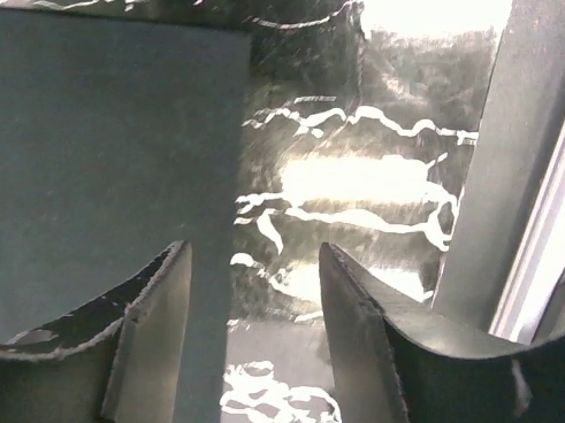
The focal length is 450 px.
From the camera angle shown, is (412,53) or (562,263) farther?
(562,263)

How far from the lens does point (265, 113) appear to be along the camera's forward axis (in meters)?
0.177

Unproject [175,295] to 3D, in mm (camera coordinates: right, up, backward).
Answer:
(-29, -23, -121)

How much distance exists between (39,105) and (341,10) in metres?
0.124

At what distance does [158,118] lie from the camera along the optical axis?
17.9 cm

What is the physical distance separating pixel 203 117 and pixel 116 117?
1.40 inches

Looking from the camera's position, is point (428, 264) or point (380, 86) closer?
point (380, 86)

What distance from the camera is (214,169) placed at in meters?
0.190

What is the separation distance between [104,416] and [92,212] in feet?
0.499

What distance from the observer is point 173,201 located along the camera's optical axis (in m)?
0.199

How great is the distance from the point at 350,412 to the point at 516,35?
6.04 inches

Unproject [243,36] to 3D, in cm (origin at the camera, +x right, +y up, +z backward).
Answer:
(-1.4, 6.4, -16.1)

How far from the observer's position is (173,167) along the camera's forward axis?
0.190 metres

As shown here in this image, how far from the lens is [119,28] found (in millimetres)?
160

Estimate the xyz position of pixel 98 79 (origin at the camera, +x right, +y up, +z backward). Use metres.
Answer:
(-0.072, 0.052, -0.171)

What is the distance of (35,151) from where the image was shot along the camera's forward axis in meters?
0.188

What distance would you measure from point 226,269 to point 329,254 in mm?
94

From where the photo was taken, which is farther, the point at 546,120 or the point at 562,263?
the point at 562,263

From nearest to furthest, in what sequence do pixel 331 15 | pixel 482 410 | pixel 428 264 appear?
pixel 482 410 → pixel 331 15 → pixel 428 264

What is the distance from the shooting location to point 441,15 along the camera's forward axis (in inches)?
6.14

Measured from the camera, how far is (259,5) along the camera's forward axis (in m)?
0.155

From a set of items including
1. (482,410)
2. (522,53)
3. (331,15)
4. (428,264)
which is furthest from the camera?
(428,264)

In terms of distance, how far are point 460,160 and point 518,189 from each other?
0.046 metres
